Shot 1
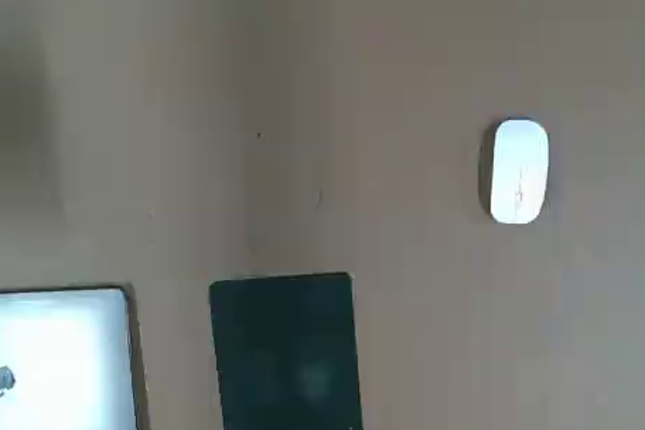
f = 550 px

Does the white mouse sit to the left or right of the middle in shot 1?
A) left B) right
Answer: B
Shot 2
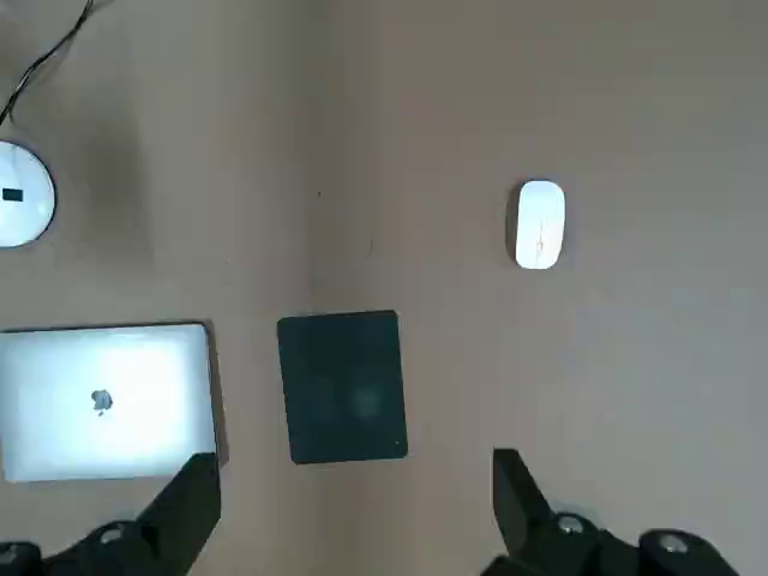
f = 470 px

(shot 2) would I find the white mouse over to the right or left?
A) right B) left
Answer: A
